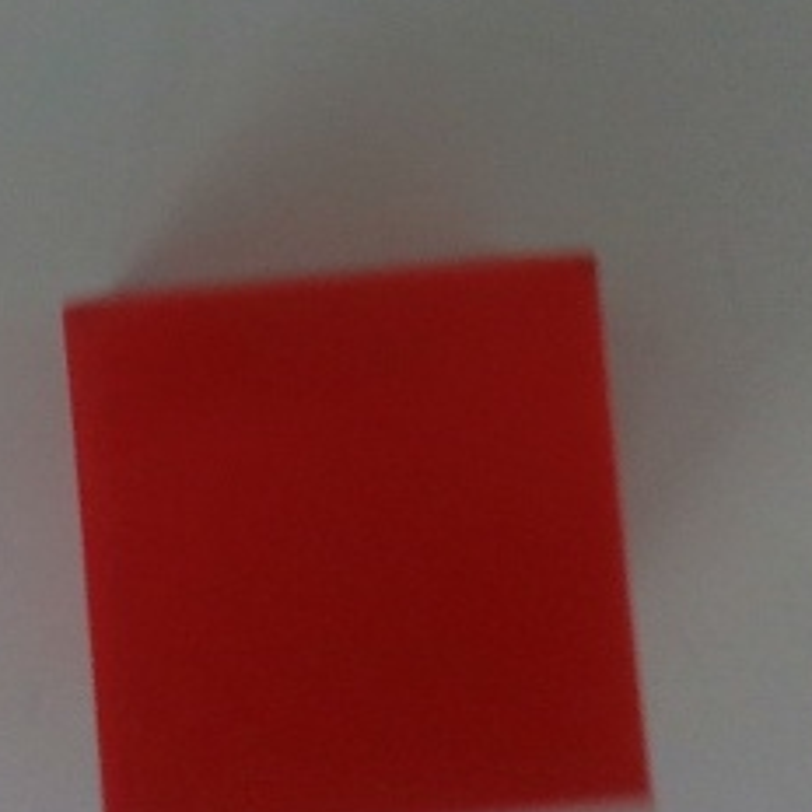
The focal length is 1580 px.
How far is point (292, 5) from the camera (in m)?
0.193
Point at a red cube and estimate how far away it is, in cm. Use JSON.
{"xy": [355, 537], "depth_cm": 13.7}
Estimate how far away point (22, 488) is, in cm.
18.9
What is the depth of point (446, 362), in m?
0.139
